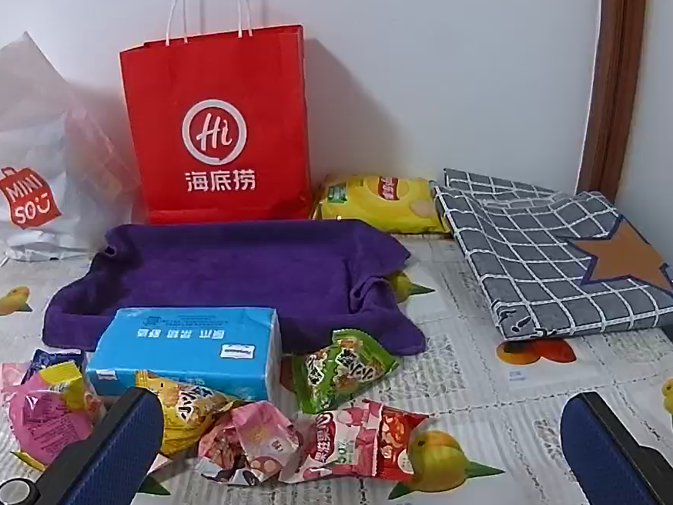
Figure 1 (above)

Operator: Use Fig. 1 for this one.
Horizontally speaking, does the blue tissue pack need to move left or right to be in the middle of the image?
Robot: Right.
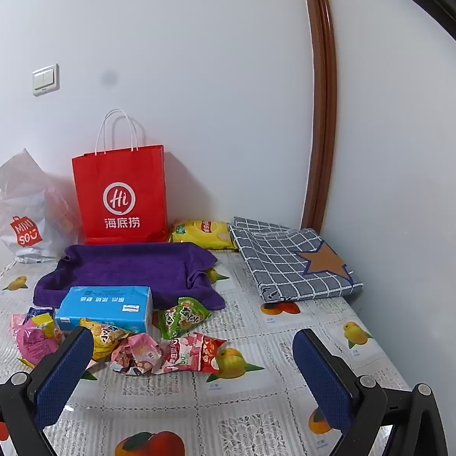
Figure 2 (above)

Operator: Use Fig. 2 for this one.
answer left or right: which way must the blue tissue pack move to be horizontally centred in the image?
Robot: Right.
